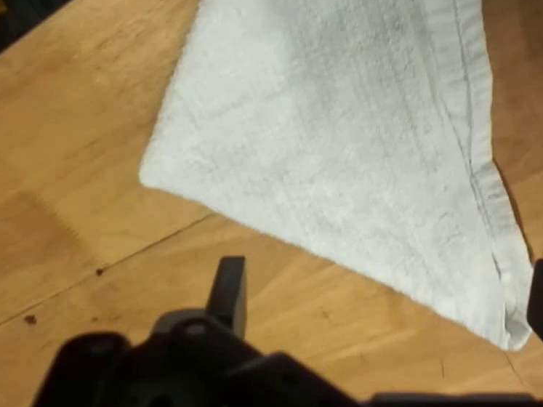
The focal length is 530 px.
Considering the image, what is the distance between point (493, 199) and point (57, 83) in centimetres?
26.5

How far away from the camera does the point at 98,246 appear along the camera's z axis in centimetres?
36.5

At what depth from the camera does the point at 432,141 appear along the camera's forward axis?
12.01 inches

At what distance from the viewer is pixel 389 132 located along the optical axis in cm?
30.2

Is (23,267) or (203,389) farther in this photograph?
(23,267)

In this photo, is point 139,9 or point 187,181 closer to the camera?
point 139,9

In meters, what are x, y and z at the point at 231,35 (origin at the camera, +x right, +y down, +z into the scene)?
(-0.020, -0.085, 0.271)

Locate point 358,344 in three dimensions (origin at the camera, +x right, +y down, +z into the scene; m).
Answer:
(0.066, 0.107, 0.403)

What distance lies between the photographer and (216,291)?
13.4 cm

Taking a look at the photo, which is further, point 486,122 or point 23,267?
point 23,267

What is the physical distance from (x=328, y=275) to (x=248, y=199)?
3.64 inches

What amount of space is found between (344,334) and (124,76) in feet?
0.78

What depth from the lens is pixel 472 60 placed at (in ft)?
0.92

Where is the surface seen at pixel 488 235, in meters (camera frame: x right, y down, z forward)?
(0.137, 0.020, 0.333)

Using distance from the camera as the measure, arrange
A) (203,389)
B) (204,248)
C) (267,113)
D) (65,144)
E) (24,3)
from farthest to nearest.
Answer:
(24,3) > (204,248) > (65,144) > (267,113) > (203,389)

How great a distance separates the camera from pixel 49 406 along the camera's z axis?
0.09 m

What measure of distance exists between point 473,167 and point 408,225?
53 mm

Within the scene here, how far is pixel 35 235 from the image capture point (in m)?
0.36

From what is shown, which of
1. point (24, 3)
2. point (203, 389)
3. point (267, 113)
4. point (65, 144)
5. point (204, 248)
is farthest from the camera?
point (24, 3)

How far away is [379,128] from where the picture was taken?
301 millimetres

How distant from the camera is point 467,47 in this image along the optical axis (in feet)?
0.91

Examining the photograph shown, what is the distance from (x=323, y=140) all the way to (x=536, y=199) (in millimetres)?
144

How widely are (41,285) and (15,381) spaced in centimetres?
11.2
